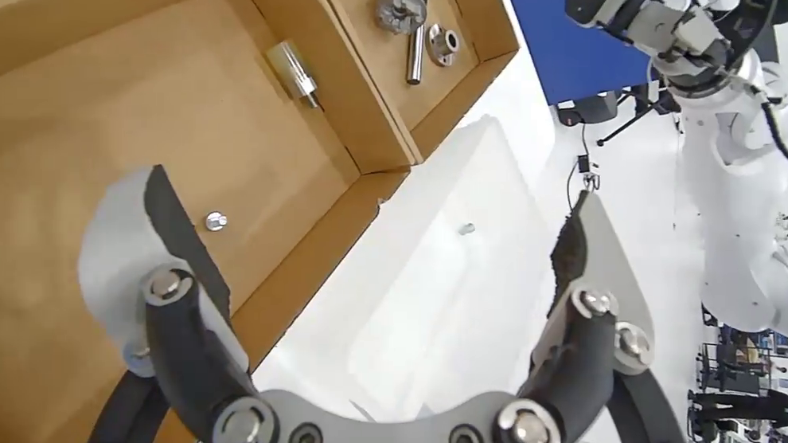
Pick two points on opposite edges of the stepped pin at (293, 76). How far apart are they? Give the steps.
True size ≈ 6.0 cm
Opposite edges: (275, 44), (312, 108)
Apparent size = √((312 - 275)² + (108 - 44)²) = 74 px
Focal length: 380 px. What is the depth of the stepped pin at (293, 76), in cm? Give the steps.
Depth = focal length × true size / apparent size = 380 × 6.0 / 74 = 30.8 cm
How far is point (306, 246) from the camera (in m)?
0.309
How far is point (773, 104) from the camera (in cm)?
33.6
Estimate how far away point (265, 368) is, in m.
0.281
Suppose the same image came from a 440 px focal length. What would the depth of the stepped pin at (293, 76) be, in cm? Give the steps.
Depth = focal length × true size / apparent size = 440 × 6.0 / 74 = 35.7 cm
